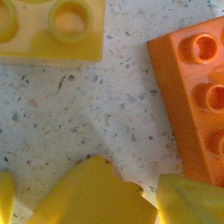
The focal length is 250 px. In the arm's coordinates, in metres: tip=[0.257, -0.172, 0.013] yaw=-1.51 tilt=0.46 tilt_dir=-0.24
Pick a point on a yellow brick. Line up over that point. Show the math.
Yellow brick: at (93, 213)
Going straight down, the gripper lands at: (85, 186)
Gap right in the picture ≈ -0.001 m
Gap up in the picture ≈ -0.001 m
Picture right, in the arm's axes = (cos(yaw), sin(yaw)) = (cos(-1.51), sin(-1.51)) = (0.061, -0.998)
Picture up, in the arm's axes = (-sin(yaw), cos(yaw)) = (0.998, 0.061)
Move = gap right × picture right + gap up × picture up = -0.001 × (0.061, -0.998) + (-0.001) × (0.998, 0.061) = (-0.001, 0.001) m
Target = tip + move = (0.257, -0.172) + (-0.001, 0.001) = (0.256, -0.171) m
Length of the move = √((-0.001)² + 0.001²) = 0.001 m
Lined up before moving (within 0.02 m)? 0.001 < 0.02, so yes
